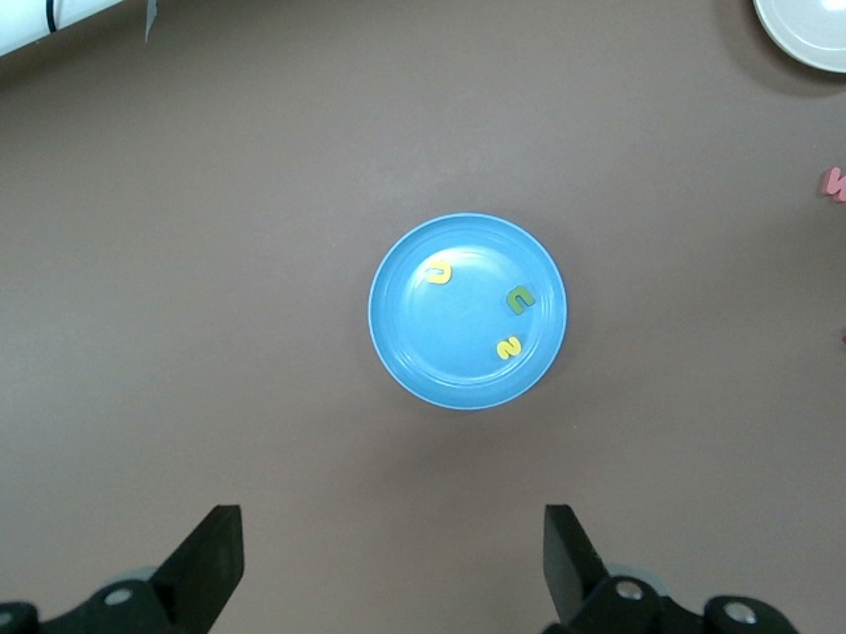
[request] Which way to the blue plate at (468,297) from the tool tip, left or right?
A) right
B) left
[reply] A
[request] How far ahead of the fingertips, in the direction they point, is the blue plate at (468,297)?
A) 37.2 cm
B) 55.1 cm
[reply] A
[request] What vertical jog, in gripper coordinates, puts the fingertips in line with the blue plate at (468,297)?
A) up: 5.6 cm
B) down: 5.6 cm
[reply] A
